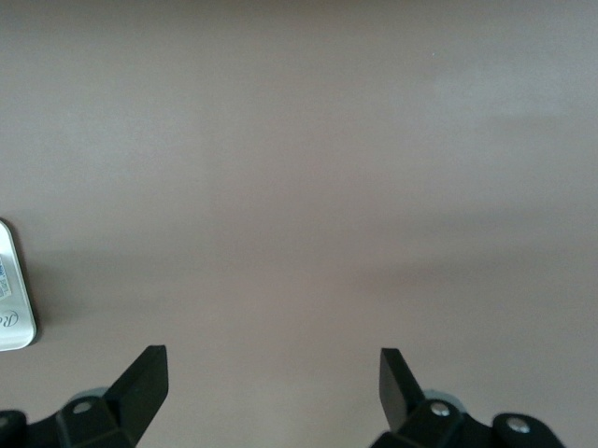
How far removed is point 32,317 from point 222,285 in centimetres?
31.2

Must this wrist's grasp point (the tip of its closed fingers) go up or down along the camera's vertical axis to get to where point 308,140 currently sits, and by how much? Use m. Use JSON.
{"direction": "up", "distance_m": 0.188}

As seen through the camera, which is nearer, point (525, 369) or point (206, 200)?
point (206, 200)

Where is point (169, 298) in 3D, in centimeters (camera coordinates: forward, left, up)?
(58.5, 21.4, -11.8)

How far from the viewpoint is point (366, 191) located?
562 mm

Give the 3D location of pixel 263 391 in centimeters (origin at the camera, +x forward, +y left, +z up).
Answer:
(61.7, 6.4, -28.5)

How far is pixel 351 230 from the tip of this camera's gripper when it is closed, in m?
0.422

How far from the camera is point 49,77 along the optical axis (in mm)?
523

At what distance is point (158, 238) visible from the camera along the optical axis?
1.862 ft

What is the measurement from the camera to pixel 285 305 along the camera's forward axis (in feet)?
1.939

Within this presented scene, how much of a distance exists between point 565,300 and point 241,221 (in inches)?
21.79

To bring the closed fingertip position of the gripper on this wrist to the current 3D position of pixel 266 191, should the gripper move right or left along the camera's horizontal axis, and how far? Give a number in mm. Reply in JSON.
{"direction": "left", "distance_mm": 43}

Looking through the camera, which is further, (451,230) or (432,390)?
(432,390)

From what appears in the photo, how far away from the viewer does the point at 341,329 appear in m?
0.600

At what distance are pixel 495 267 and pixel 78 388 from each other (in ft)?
2.389

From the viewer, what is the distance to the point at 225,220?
56.5cm

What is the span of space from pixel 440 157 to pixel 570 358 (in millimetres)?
424

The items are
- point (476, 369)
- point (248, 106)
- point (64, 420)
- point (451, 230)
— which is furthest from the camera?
point (476, 369)

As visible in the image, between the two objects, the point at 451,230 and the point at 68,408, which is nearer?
the point at 68,408

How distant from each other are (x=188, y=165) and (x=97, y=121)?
0.483 ft

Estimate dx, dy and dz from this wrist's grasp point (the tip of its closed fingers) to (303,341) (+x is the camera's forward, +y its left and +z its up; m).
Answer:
(0.439, -0.014, -0.133)

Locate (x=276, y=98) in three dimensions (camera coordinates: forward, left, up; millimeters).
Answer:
(536, 37, 189)

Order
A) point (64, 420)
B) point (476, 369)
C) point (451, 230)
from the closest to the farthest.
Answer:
point (64, 420), point (451, 230), point (476, 369)

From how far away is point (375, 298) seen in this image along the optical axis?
59.2cm

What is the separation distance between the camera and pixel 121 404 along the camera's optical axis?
113 millimetres

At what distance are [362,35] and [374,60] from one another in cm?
3.8

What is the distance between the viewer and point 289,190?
559mm
